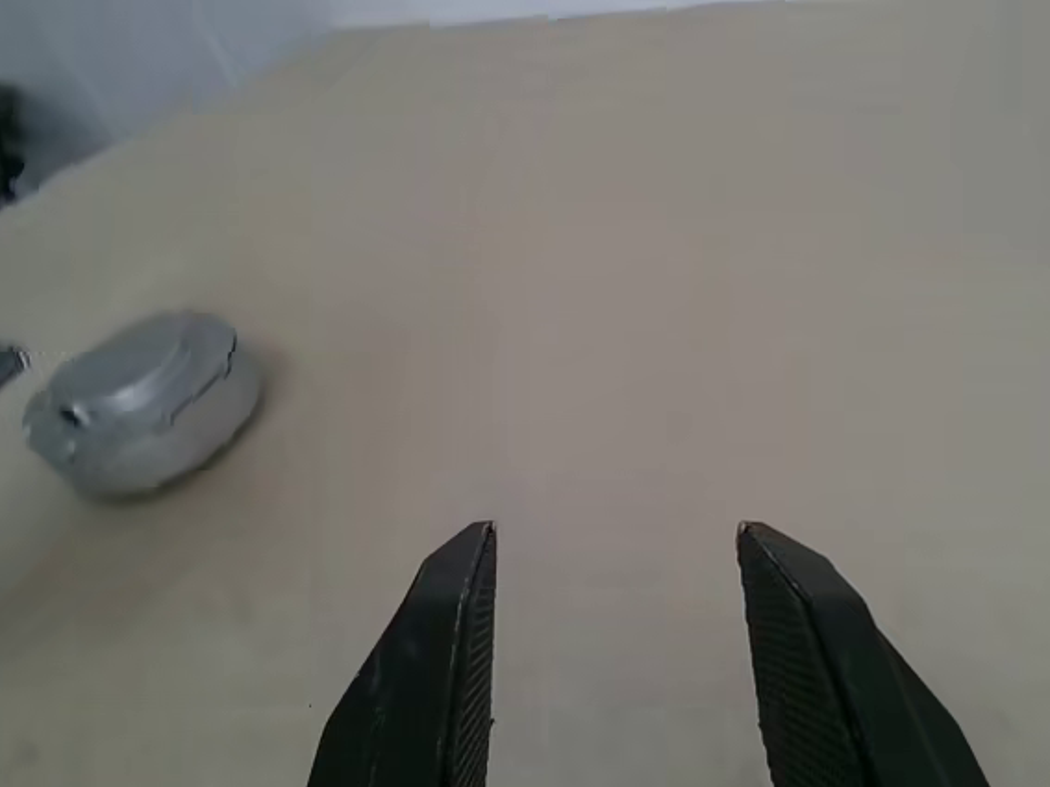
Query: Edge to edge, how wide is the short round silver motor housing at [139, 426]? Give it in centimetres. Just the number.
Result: 8
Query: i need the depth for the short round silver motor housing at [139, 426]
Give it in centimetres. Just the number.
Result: 27
